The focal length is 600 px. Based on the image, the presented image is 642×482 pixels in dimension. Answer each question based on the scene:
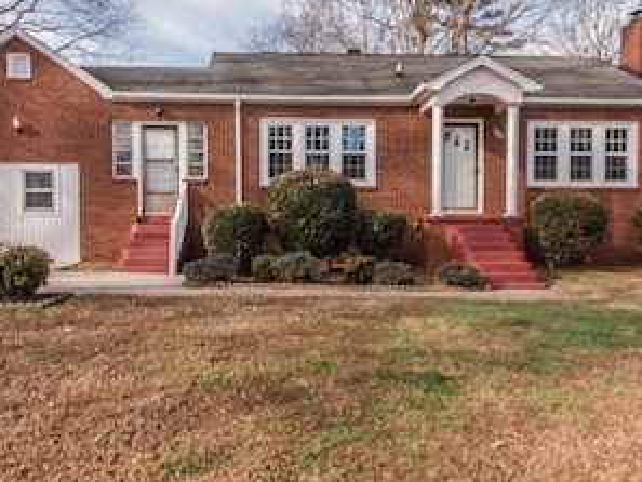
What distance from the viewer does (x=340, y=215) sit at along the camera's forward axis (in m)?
11.8

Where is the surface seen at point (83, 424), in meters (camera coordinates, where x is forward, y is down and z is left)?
(4.02, 1.23, 1.61)

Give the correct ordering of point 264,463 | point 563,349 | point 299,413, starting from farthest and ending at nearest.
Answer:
point 563,349 → point 299,413 → point 264,463

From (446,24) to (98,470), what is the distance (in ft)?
91.2

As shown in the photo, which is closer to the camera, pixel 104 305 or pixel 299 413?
pixel 299 413

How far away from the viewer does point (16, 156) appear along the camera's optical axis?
1340 cm

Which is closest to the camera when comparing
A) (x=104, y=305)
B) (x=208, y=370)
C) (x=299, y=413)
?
(x=299, y=413)

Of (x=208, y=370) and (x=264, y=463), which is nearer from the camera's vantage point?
(x=264, y=463)

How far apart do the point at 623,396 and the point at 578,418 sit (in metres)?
0.72

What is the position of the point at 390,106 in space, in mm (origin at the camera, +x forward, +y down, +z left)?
(13783, -3066, -1556)

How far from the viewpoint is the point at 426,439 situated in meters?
3.88

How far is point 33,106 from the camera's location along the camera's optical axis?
43.9 ft

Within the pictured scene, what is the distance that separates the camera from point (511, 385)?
5.01m

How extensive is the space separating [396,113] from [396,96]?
39 cm

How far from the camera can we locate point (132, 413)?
422 centimetres

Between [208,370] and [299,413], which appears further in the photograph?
[208,370]

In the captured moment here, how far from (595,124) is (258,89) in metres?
7.78

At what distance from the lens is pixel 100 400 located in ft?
14.7

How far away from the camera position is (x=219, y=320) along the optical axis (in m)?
7.37

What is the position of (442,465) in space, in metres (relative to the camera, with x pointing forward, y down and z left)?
(3.53, 1.30, -0.70)

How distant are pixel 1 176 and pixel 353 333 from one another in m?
10.5

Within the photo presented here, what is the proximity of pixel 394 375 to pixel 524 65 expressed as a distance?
13.5m

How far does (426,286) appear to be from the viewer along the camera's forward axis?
10.9 m
